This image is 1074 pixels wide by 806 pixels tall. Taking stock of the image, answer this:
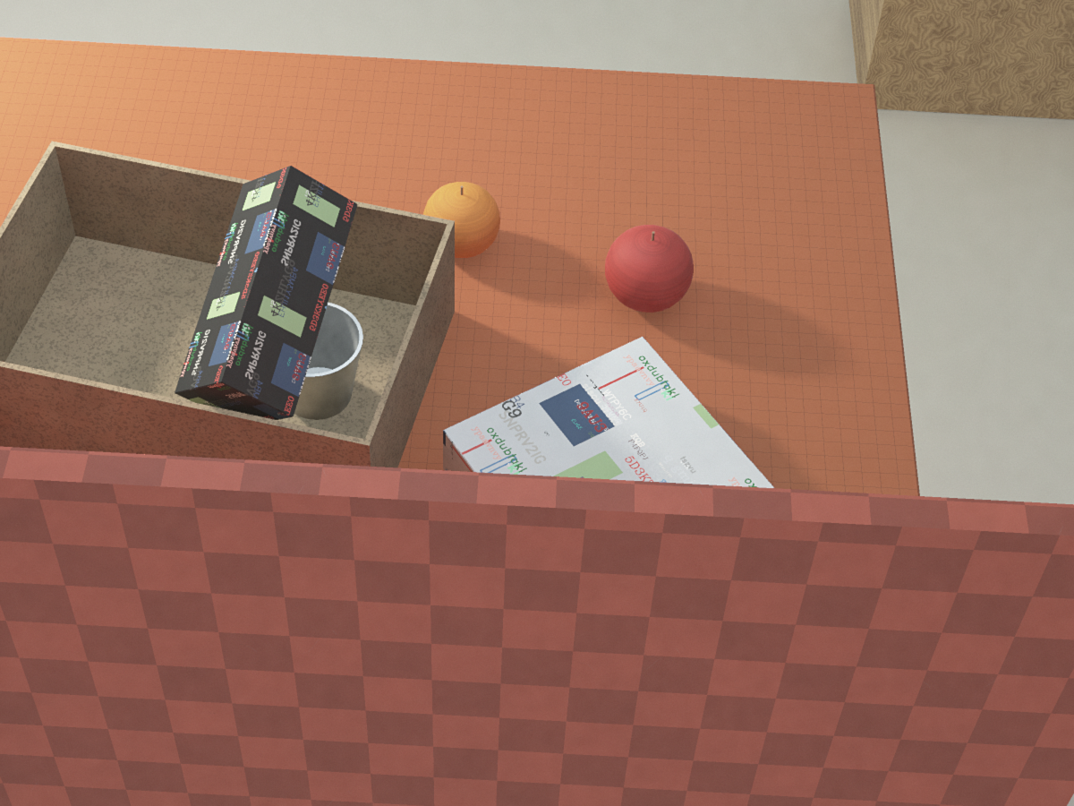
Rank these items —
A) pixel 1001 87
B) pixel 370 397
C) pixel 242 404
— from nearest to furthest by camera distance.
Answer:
pixel 242 404 < pixel 370 397 < pixel 1001 87

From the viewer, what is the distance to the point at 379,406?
4.914ft

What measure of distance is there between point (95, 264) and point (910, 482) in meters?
0.783

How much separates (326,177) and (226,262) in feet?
1.011

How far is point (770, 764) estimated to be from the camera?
1.142 m

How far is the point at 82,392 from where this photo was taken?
1.511 meters

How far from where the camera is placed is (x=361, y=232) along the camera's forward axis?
1.665 m

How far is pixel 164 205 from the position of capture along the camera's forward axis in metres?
1.701

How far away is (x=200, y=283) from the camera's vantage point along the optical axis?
1.733 metres

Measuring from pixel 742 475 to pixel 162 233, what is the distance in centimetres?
59.8

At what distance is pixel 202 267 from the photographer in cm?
174.6

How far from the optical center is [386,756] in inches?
45.47

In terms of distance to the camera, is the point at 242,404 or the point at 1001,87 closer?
the point at 242,404

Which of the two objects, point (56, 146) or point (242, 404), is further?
point (56, 146)

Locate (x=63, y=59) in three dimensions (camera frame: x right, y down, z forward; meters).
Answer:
(-0.495, -0.359, 1.928)

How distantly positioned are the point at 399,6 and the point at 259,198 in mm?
1791

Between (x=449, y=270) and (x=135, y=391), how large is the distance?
31.5 cm

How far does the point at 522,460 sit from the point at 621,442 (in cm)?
8.7

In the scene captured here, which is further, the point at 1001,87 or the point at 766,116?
the point at 1001,87

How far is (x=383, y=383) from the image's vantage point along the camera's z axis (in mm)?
1664

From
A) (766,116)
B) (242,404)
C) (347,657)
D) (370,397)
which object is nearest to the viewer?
(347,657)

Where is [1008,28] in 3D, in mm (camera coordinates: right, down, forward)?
(764, -607, 2985)

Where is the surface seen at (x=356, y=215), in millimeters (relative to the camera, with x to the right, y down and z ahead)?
(-161, -168, 1649)
